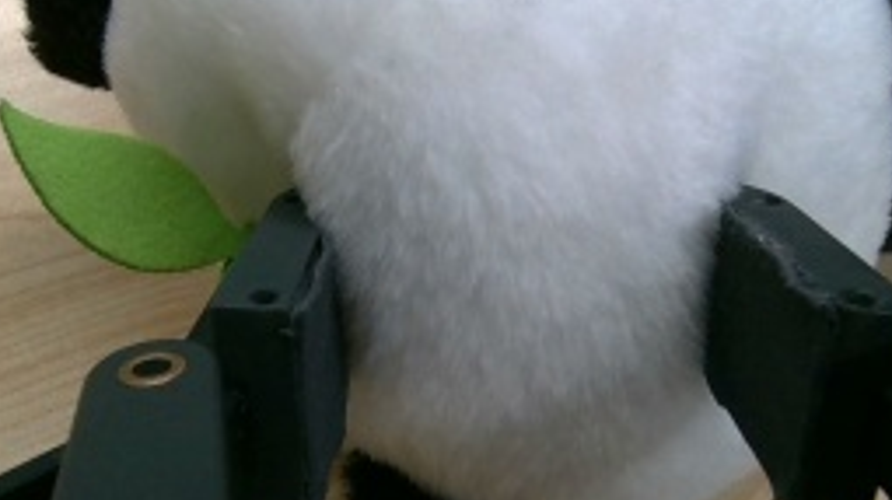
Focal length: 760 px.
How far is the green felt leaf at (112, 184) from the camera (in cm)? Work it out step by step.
Physical span ≈ 1.7 cm
Edge pixels: (83, 243), (135, 140)
Span in the image = √((135 − 83)² + (243 − 140)²) = 115 px
Distance = focal length × physical span ÷ span in the image = 760 × 1.7 ÷ 115 = 11.2 cm
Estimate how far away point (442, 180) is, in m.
0.080
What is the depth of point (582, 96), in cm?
8.0
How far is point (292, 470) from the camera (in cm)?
7.4
